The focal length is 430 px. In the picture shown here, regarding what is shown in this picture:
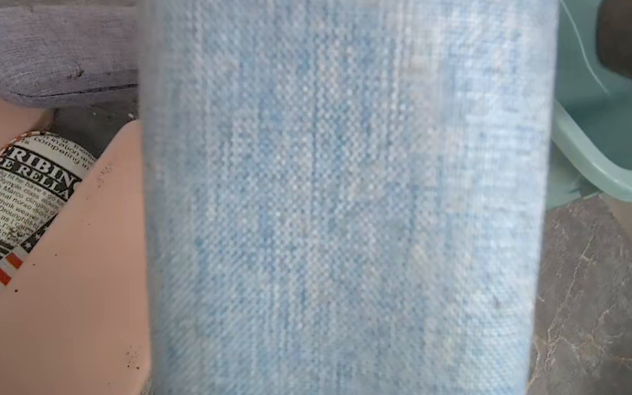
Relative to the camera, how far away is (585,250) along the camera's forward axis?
18.61 inches

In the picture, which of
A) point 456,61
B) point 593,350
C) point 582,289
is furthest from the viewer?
point 582,289

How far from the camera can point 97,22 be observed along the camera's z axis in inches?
11.14

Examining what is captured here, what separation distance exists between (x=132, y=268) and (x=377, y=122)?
0.618 feet

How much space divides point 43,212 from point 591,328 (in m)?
0.470

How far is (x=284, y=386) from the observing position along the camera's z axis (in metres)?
0.064

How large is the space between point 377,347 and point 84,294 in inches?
7.02

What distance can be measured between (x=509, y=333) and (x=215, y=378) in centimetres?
4.3

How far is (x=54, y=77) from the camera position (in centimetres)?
24.9

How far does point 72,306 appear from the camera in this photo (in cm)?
19.5

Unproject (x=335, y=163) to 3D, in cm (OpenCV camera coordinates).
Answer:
(0.3, -0.4, 5.6)

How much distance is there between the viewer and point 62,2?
341mm

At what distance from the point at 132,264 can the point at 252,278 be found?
17.3 centimetres

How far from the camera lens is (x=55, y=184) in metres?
0.239

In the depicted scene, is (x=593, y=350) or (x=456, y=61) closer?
(x=456, y=61)

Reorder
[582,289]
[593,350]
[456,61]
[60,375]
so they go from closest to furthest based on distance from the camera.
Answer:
[456,61]
[60,375]
[593,350]
[582,289]

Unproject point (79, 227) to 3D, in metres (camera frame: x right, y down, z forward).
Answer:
(-0.113, 0.013, 0.212)

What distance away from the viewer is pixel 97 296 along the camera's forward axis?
7.88 inches

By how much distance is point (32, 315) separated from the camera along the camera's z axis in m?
0.188

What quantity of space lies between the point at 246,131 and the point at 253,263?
0.66 inches

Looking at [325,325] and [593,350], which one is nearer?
[325,325]

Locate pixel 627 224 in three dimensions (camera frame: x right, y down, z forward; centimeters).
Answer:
(42.2, 3.3, 57.7)
